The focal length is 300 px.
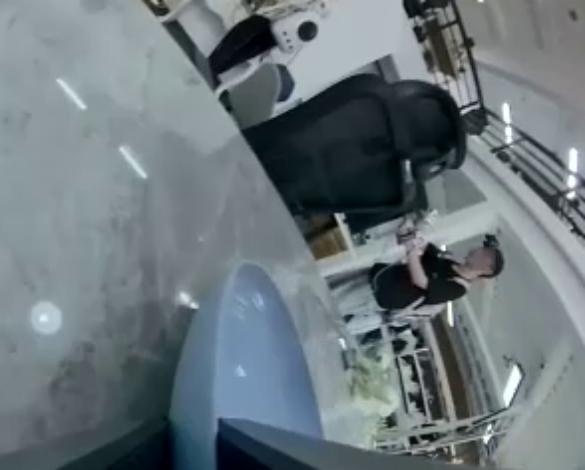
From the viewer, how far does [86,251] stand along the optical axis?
123 millimetres

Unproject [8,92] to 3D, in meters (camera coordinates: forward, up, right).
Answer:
(0.103, 0.082, -0.137)

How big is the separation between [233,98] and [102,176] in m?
1.413

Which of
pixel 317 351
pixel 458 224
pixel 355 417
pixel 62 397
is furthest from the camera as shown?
pixel 458 224

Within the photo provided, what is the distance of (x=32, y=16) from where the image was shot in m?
0.134

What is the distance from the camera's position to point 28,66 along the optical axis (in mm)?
121

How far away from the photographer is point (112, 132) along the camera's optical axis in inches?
6.97

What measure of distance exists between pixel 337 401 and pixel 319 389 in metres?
0.098

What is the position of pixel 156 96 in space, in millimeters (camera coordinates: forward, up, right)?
(260, 139, -123)

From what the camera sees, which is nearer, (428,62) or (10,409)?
(10,409)

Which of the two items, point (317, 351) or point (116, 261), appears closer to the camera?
point (116, 261)

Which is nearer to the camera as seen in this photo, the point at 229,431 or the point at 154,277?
the point at 229,431

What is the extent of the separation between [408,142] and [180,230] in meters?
0.662

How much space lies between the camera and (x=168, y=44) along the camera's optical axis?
35.5 cm

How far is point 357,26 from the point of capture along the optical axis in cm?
290.1

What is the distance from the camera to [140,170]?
0.193 m

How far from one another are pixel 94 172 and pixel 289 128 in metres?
0.604

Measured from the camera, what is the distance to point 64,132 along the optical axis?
0.134 m

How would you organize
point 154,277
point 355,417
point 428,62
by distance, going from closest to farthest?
point 154,277 → point 355,417 → point 428,62

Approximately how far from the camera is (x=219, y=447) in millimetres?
78

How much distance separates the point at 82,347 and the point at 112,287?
3.8 centimetres

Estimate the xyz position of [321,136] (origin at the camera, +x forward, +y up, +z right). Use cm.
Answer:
(71.1, 22.6, 7.2)

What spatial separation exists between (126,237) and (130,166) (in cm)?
5.9
